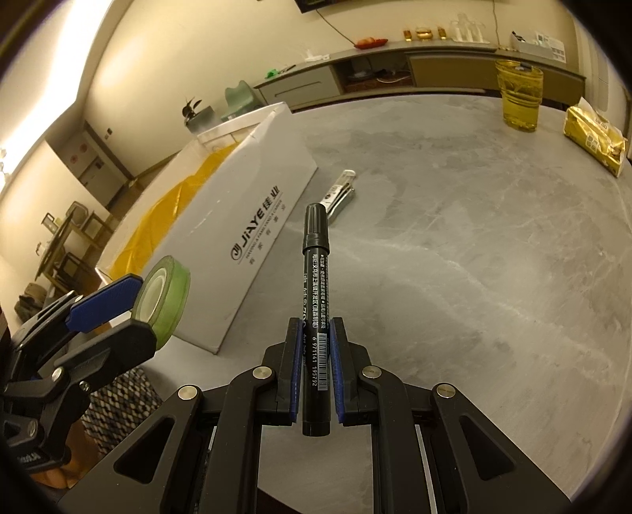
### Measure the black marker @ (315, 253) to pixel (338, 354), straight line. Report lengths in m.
It's about 0.06 m.

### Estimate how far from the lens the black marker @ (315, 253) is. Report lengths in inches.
The camera is 5 in from the black marker @ (315, 253).

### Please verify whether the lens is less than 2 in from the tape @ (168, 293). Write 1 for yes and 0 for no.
0

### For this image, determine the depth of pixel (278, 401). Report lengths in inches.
3 in or so.

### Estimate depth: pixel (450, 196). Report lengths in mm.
235 mm or so.

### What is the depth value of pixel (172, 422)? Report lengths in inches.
That's 2 in.

